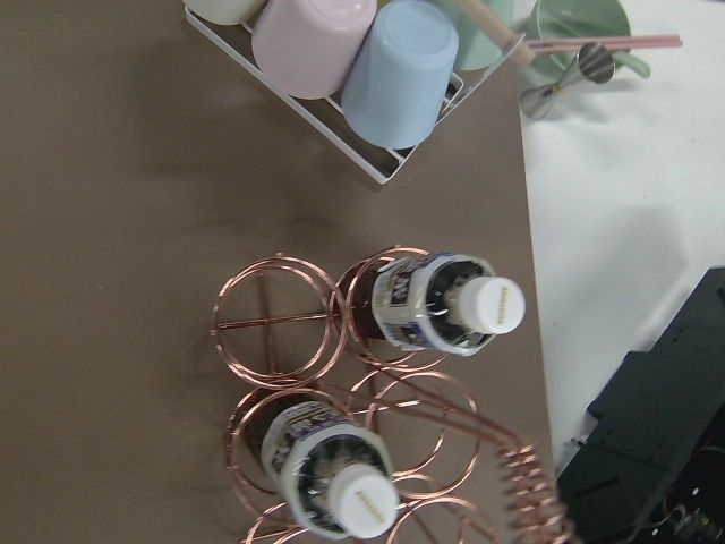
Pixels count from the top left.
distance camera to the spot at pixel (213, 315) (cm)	44.6
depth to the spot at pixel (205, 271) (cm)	45.0
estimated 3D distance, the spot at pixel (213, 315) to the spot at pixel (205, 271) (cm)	3.8
